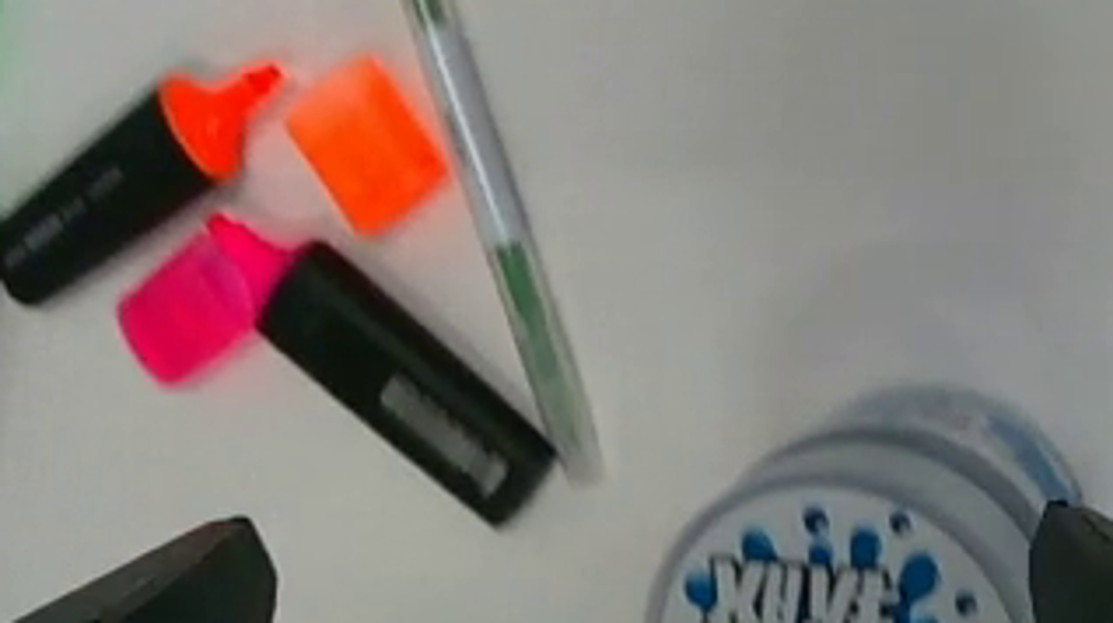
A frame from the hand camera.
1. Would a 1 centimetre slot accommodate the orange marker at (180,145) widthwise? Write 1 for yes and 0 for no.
0
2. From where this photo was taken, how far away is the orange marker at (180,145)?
Maybe 31.1 centimetres.
